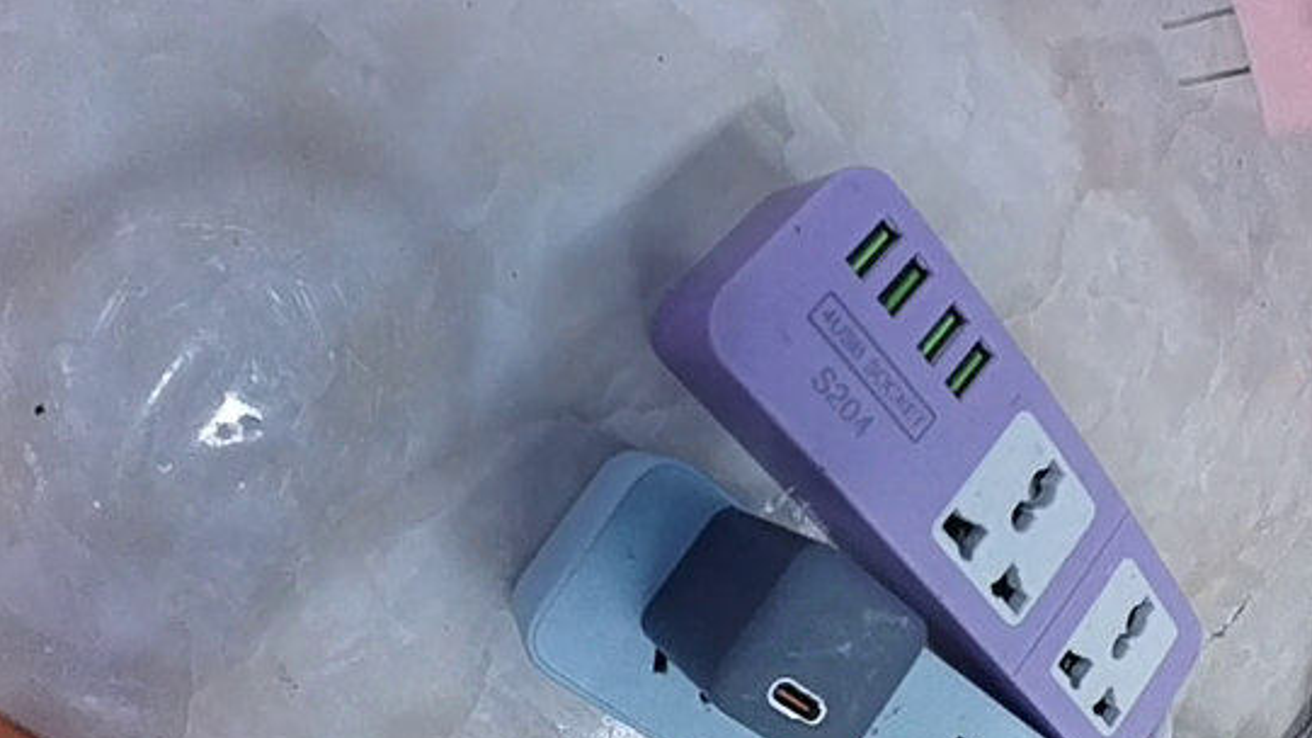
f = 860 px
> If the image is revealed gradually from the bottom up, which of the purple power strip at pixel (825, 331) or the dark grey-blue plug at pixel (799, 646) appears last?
the purple power strip
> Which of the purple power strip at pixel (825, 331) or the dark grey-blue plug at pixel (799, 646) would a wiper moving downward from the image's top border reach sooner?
the purple power strip
